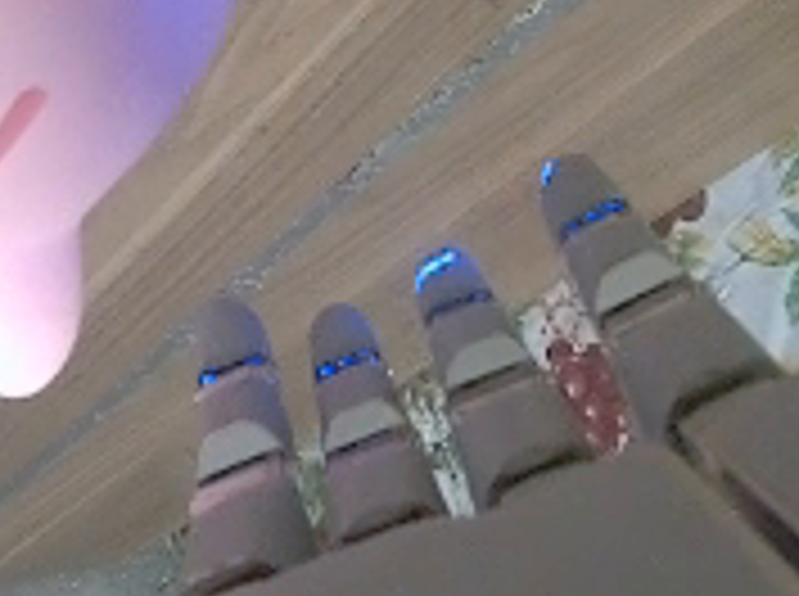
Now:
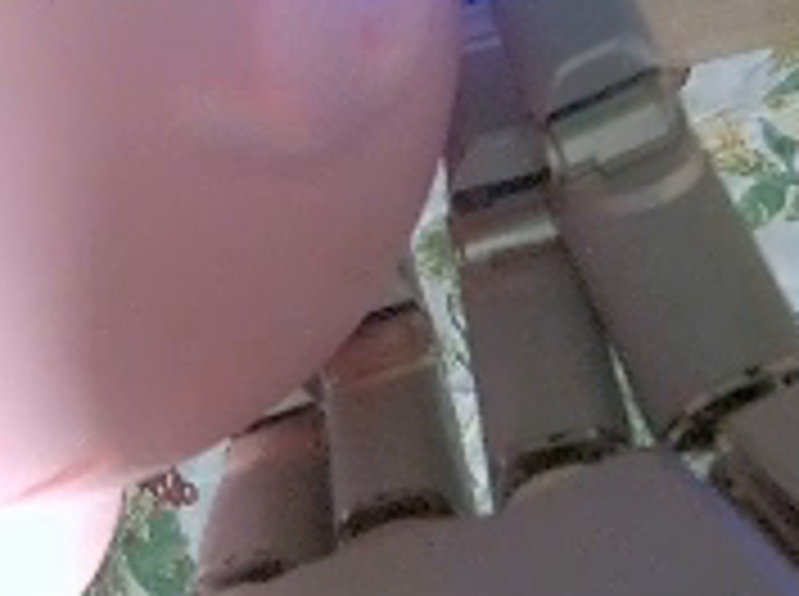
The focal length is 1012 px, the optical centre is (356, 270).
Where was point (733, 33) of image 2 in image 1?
[728, 141]
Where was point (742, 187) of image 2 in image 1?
[788, 274]
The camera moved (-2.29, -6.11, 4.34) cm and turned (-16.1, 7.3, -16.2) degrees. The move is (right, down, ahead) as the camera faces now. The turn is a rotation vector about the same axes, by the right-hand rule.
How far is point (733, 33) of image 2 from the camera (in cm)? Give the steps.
Same point in image 1: (728, 141)
Lens distortion: small, but non-square pixels can throw off triangulation
Estimated depth ≈ 51.7 cm
